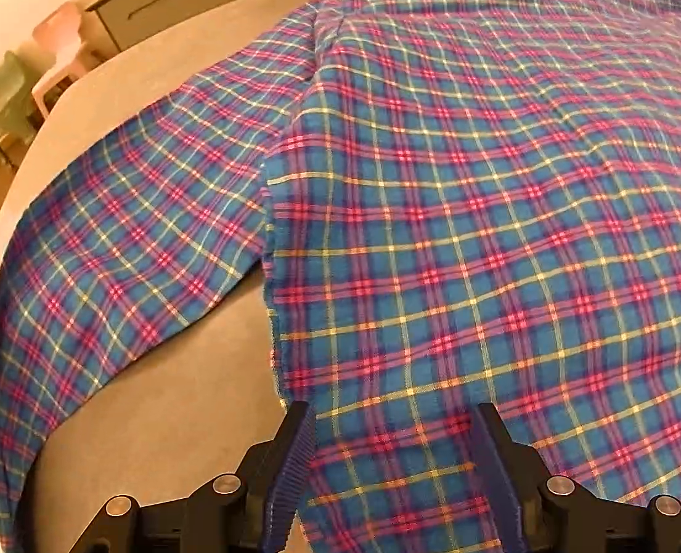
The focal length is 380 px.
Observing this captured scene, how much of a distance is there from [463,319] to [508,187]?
2.67 inches

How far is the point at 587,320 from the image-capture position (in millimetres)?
119

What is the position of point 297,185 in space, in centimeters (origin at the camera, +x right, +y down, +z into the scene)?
(-1.7, -3.7, 15.0)

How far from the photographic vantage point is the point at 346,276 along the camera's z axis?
149 mm

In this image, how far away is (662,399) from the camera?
0.343 feet

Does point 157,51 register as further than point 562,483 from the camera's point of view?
Yes

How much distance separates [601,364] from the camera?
11.5 centimetres

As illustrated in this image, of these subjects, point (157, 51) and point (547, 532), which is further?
point (157, 51)

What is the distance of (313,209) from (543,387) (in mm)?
111

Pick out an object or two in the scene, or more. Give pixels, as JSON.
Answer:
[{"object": "grey bench", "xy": [178, 397]}]

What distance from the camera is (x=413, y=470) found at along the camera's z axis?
0.12 meters

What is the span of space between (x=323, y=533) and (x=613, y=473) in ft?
0.35

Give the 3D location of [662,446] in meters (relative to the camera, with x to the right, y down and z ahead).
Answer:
(0.121, 0.062, 0.095)

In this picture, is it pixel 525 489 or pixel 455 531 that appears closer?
pixel 525 489

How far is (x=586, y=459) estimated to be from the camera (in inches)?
4.03

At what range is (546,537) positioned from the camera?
0.05 metres

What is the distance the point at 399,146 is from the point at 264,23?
0.25 m

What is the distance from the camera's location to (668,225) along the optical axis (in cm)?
12.1
